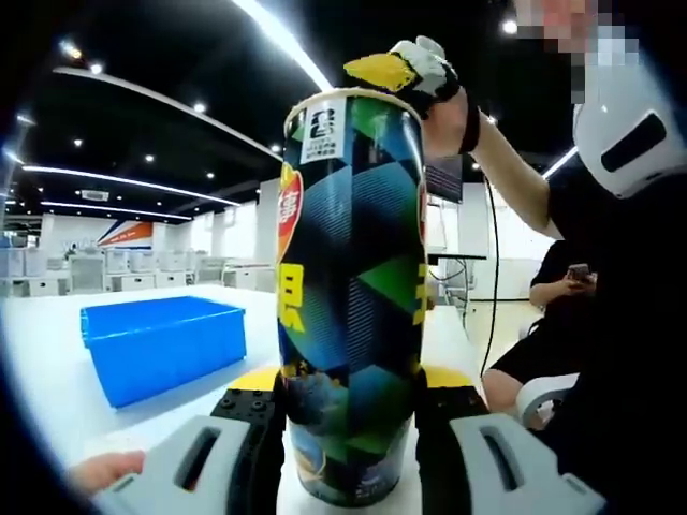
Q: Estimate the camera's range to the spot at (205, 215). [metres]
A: That's 5.477 m.
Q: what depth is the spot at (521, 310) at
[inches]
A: 122.2 in from the camera.
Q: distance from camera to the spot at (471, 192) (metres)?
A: 4.060 m, roughly.
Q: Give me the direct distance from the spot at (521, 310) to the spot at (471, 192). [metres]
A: ~2.537 m
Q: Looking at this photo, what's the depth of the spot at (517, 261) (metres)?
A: Roughly 3.602 m.
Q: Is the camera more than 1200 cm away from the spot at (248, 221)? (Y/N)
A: N
